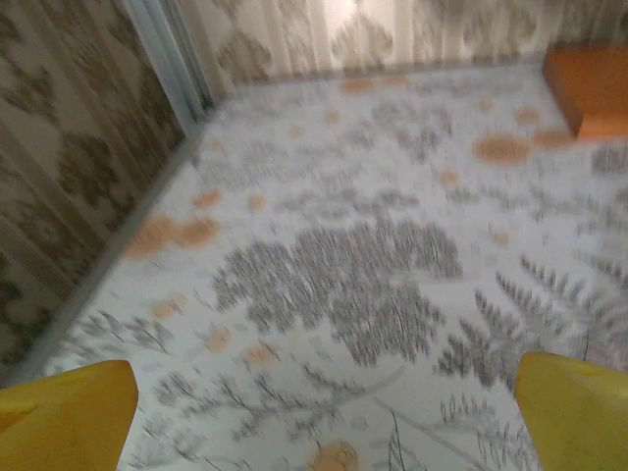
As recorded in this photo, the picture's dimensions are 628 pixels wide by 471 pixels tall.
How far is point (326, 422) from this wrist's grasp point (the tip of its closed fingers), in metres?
0.100

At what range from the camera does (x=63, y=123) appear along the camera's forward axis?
1.068 feet

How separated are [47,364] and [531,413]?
0.853 ft

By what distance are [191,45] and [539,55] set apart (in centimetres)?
38.2

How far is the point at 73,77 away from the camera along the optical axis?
33.5 cm

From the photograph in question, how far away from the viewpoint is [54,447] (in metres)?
0.068

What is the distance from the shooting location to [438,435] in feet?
0.547

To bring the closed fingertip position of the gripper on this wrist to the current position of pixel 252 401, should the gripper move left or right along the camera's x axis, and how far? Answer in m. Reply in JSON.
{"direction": "left", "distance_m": 0.034}

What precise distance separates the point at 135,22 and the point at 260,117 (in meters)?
0.166

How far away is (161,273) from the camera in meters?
0.265

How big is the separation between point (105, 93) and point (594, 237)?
0.424 meters

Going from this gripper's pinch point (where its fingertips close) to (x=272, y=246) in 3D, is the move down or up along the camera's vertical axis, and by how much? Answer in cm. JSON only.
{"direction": "up", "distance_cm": 2.7}

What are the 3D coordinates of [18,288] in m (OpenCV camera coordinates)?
(-0.229, 0.040, 0.289)

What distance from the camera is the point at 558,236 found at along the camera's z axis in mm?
229

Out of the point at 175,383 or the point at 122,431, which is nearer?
the point at 122,431

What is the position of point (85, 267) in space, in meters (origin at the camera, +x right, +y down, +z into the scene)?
(-0.213, 0.029, 0.349)

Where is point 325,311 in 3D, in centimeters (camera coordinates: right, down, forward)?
(0.5, 4.4, 22.1)

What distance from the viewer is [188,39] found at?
437 millimetres

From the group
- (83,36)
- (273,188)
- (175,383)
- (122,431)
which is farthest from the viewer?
(83,36)

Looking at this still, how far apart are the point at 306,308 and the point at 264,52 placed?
1.134ft

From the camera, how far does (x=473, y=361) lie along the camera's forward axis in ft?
0.612

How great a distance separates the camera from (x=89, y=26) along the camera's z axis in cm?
35.0

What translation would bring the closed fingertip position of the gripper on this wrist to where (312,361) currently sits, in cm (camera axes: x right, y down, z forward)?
(-0.4, 3.2, 10.8)

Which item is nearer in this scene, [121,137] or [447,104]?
[447,104]

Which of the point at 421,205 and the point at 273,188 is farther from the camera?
the point at 273,188

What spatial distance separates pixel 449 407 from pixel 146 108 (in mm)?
422

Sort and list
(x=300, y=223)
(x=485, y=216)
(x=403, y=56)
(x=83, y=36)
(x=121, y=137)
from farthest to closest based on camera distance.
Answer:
(x=403, y=56), (x=121, y=137), (x=83, y=36), (x=300, y=223), (x=485, y=216)
